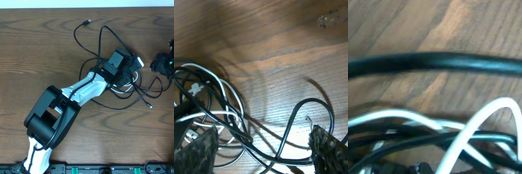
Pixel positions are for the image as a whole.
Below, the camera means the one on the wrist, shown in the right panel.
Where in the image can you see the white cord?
[496,108]

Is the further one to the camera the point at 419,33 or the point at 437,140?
the point at 419,33

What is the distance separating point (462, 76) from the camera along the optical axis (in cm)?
14.6

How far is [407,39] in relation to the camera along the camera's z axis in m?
0.154

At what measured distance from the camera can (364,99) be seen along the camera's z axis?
0.478 feet

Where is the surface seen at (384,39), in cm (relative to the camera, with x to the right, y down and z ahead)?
(-3.2, -3.0, 15.4)

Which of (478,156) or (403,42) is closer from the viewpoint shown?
(478,156)

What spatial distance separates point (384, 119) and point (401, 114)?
0.016m

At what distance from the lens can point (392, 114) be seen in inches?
5.07

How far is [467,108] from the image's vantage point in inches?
5.58

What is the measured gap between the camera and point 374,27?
157mm

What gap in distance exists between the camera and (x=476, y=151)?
0.112 metres

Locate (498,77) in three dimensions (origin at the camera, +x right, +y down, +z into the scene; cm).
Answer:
(3.6, -0.5, 14.5)

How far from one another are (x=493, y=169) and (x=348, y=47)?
111 millimetres

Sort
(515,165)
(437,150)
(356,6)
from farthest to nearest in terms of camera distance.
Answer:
(356,6) > (437,150) > (515,165)

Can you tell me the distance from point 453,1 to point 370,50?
6.1cm

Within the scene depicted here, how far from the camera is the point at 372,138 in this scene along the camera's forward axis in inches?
4.81

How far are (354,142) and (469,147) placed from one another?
5.7 cm
